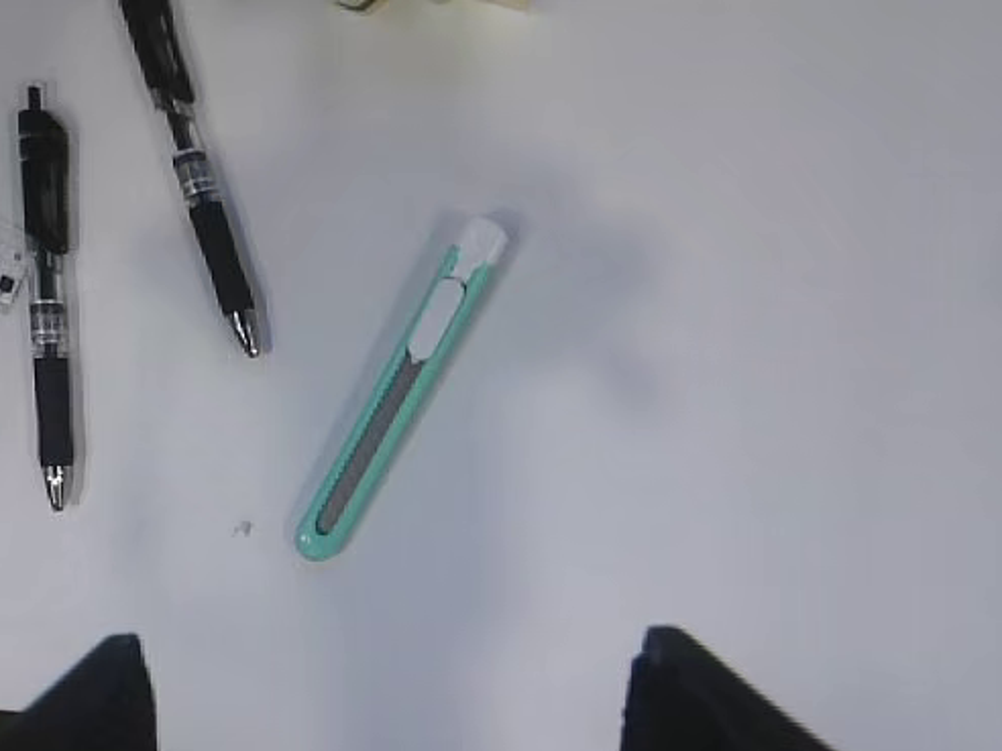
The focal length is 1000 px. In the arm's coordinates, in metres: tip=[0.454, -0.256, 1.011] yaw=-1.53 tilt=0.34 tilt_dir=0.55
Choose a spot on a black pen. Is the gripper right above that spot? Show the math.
Black pen: at (200, 198)
Spot straight below the gripper: (484, 442)
Gap right in the picture ≈ -0.097 m
Gap up in the picture ≈ 0.082 m
Picture right, in the arm's axes = (cos(yaw), sin(yaw)) = (cos(-1.53), sin(-1.53)) = (0.041, -0.999)
Picture up, in the arm's axes = (-sin(yaw), cos(yaw)) = (0.999, 0.041)
Move = gap right * picture right + gap up * picture up = -0.097 * (0.041, -0.999) + 0.082 * (0.999, 0.041) = (0.078, 0.100) m
Goal = tip + move = (0.454, -0.256) + (0.078, 0.100) = (0.532, -0.156) m
Length of the move = sqrt(0.078^2 + 0.100^2) = 0.127 m
Lined up (within 0.02 m)? 0.127 >= 0.02, so no
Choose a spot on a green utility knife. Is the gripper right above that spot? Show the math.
Green utility knife: at (410, 377)
Spot straight below the gripper: (484, 442)
Gap right in the picture ≈ -0.024 m
Gap up in the picture ≈ 0.022 m
Picture right, in the arm's axes = (cos(yaw), sin(yaw)) = (cos(-1.53), sin(-1.53)) = (0.041, -0.999)
Picture up, in the arm's axes = (-sin(yaw), cos(yaw)) = (0.999, 0.041)
Move = gap right * picture right + gap up * picture up = -0.024 * (0.041, -0.999) + 0.022 * (0.999, 0.041) = (0.021, 0.025) m
Goal = tip + move = (0.454, -0.256) + (0.021, 0.025) = (0.475, -0.231) m
Length of the move = sqrt(0.021^2 + 0.025^2) = 0.033 m
Lined up (within 0.02 m)? 0.033 >= 0.02, so no
